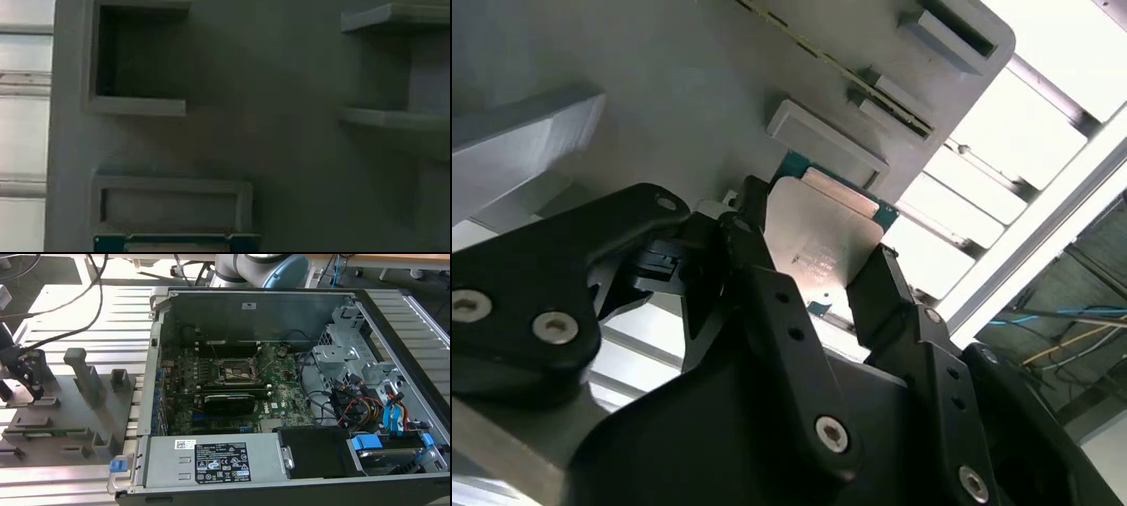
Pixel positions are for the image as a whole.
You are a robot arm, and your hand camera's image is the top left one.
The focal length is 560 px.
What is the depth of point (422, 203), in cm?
21.0
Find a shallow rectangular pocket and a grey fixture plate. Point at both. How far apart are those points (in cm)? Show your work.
Shallow rectangular pocket: pixel (170, 204), depth ≈ 19.9 cm
Grey fixture plate: pixel (328, 175), depth ≈ 21.1 cm
Gap across the image ≈ 6.1 cm
Depth gap = 21.1 - 19.9 = 1.2 cm
Distance = √(gap across the image² + depth gap²) = √(6.1² + 1.2²) = 6.2 cm
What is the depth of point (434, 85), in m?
0.192
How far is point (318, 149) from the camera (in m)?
0.210
